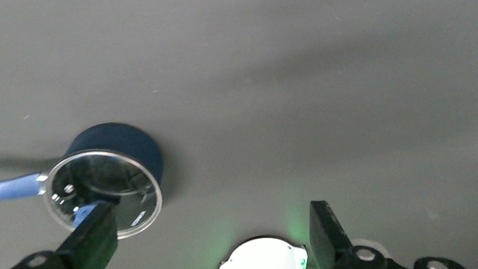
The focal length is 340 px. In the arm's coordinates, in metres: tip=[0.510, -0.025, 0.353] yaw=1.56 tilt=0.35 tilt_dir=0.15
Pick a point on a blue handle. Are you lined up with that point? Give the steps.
Blue handle: pixel (26, 186)
Spot straight below the gripper: (212, 38)
Error right in the image: about -0.283 m
Error up in the image: about -0.193 m
Image right, in the arm's axes = (cos(yaw), sin(yaw)) = (cos(1.56), sin(1.56)) = (0.011, 1.000)
Image up, in the arm's axes = (-sin(yaw), cos(yaw)) = (-1.000, 0.011)
Move = error right * image right + error up * image up = -0.283 * (0.011, 1.000) + (-0.193) * (-1.000, 0.011) = (0.190, -0.285) m
Target = tip + move = (0.510, -0.025) + (0.190, -0.285) = (0.700, -0.310) m
Length of the move = sqrt(0.190^2 + (-0.285)^2) = 0.343 m
Lined up (within 0.02 m)? 0.343 >= 0.02, so no
